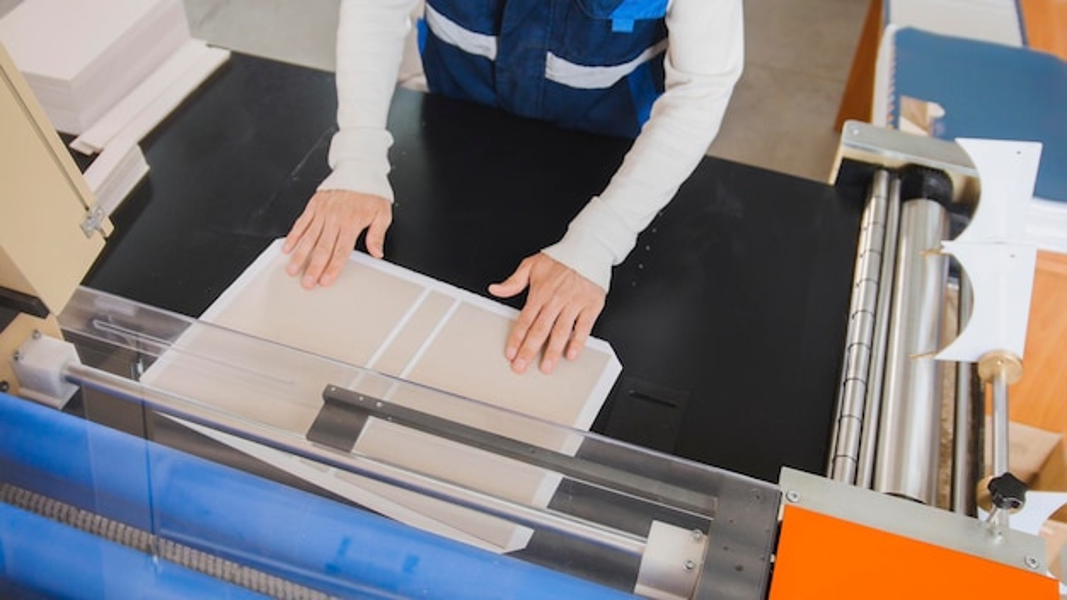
Query: Identify whichever of the metal cylinder at (x=914, y=357) and the silver metal bar at (x=360, y=461) lies farther from the camera.
(A) the silver metal bar
(B) the metal cylinder
Result: (B)
Query: Distance of the spot at pixel (x=619, y=104) from camera < 180 cm?
(A) No
(B) Yes
Result: (A)
Query: Say which is more distant from the camera: the spot at pixel (x=1003, y=234) or the spot at pixel (x=84, y=46).
(A) the spot at pixel (x=1003, y=234)
(B) the spot at pixel (x=84, y=46)
Result: (B)
Query: Tell me if the spot at pixel (x=732, y=203) is nearer to the camera than 100 cm.
(A) Yes
(B) No
Result: (B)
